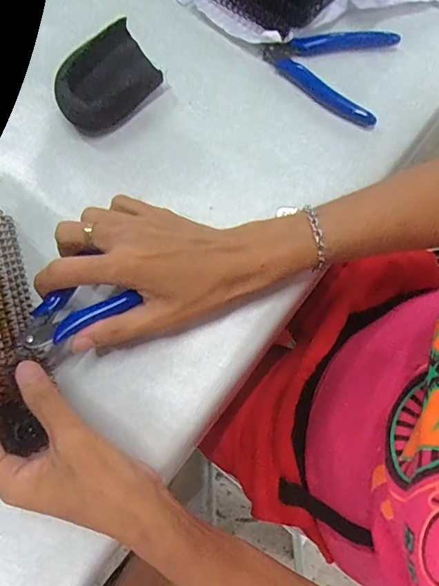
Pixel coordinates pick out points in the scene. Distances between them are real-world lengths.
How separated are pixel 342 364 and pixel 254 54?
291mm

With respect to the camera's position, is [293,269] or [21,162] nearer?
[293,269]

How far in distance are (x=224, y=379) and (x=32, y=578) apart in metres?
0.185

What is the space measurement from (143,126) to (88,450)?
25.4cm

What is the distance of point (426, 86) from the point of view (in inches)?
14.45

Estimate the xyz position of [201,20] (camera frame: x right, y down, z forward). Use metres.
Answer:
(-0.016, -0.236, 0.380)

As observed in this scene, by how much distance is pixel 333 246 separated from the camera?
0.294m

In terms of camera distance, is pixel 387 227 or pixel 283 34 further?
pixel 283 34

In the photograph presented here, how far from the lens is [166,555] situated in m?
0.247

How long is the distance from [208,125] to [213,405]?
0.227 meters

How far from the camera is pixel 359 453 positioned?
361 mm

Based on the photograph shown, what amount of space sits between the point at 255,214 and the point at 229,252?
66 millimetres

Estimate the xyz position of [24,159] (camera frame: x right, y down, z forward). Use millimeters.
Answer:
(-158, -108, 356)

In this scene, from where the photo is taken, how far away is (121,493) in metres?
0.249

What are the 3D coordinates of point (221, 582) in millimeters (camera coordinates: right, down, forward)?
(1, 167, 252)

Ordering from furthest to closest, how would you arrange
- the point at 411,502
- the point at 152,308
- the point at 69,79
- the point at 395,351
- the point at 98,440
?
the point at 395,351, the point at 69,79, the point at 152,308, the point at 98,440, the point at 411,502

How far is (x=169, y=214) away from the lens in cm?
31.4

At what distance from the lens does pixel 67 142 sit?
0.360 metres

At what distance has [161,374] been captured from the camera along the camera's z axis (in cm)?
32.3

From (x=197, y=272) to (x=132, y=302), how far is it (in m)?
0.049

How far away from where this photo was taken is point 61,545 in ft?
0.991

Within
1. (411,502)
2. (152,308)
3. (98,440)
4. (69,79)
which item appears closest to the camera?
(411,502)

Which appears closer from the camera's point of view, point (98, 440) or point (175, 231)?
point (98, 440)
